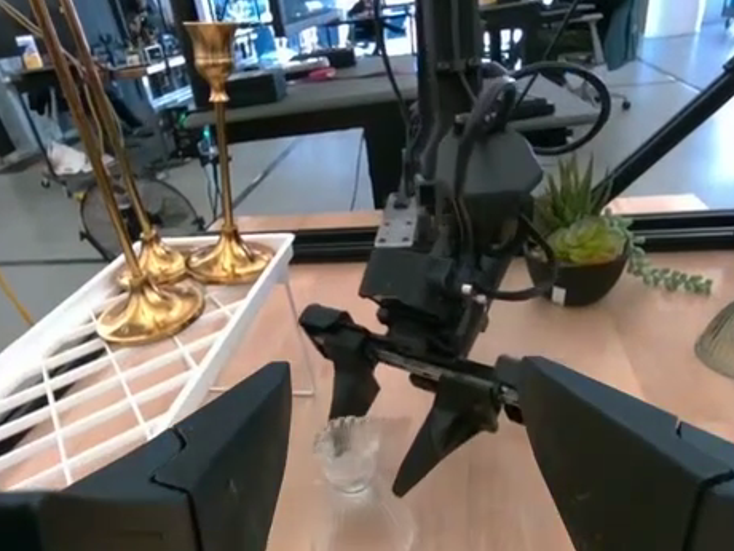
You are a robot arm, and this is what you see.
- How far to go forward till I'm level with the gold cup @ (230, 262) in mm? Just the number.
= 242
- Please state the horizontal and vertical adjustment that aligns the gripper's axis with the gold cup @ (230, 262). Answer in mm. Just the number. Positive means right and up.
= [-95, -50]
